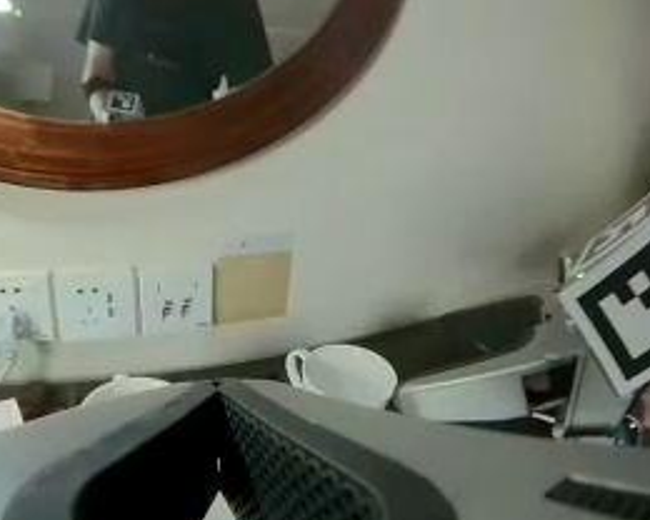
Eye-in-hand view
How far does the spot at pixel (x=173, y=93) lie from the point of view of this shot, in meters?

Approximately 0.336 meters.

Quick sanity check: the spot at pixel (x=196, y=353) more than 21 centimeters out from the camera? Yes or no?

Yes.

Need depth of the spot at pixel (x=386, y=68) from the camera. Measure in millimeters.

Estimated at 480 millimeters.

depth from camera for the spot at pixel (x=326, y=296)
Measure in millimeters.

About 549 millimeters from the camera.

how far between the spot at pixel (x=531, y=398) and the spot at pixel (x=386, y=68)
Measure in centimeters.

About 42.7 centimeters apart.

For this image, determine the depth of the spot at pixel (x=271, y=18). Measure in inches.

Somewhere near 14.4 inches.

